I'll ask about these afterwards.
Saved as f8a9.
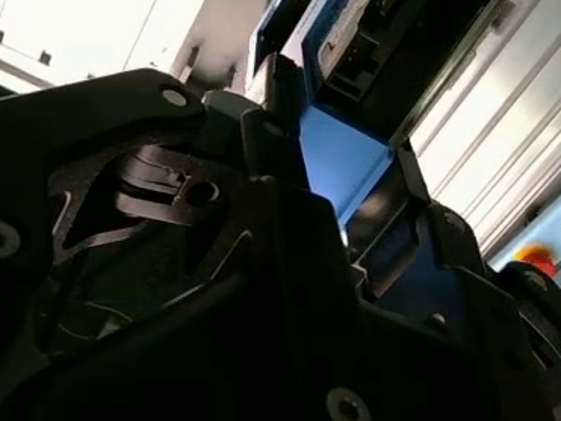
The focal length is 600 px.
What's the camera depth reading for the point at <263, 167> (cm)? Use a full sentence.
The distance from the camera to the point at <263, 167> is 10.4cm.
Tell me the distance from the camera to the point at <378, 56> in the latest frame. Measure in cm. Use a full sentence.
The picture puts the point at <378, 56> in the latest frame at a depth of 13.3cm.
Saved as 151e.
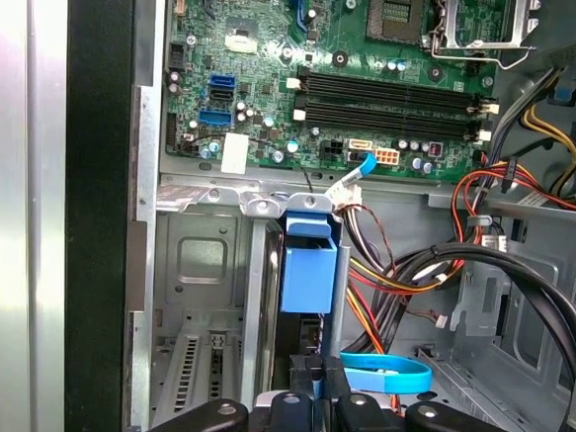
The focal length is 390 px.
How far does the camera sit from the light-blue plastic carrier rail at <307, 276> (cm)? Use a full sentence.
The light-blue plastic carrier rail at <307, 276> appears at a camera distance of 15.6cm.
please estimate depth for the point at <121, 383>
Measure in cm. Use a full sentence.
The z-distance from the camera to the point at <121, 383> is 13.3cm.
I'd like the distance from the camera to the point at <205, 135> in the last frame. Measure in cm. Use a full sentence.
The point at <205, 135> in the last frame sits 27.7cm from the camera.
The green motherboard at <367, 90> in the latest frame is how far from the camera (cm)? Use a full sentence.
The range from the camera to the green motherboard at <367, 90> in the latest frame is 28.8cm.
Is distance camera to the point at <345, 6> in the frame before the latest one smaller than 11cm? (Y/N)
N.
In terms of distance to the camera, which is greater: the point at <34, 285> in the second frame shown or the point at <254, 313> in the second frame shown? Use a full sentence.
Between the point at <254, 313> in the second frame shown and the point at <34, 285> in the second frame shown, the one that lies farther from the camera is the point at <34, 285> in the second frame shown.
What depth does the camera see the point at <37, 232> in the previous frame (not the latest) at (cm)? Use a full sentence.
Seen from the camera, the point at <37, 232> in the previous frame (not the latest) lies at a depth of 7.2cm.
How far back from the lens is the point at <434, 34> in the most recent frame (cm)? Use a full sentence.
Looking through the camera, the point at <434, 34> in the most recent frame is about 29.1cm away.
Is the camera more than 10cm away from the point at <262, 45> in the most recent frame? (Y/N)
Y.
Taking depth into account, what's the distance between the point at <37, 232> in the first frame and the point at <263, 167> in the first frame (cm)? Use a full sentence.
distance from the point at <37, 232> in the first frame to the point at <263, 167> in the first frame is roughly 4.3cm
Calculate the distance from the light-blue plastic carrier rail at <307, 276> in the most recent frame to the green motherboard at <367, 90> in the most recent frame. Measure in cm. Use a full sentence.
distance from the light-blue plastic carrier rail at <307, 276> in the most recent frame to the green motherboard at <367, 90> in the most recent frame is roughly 18.3cm
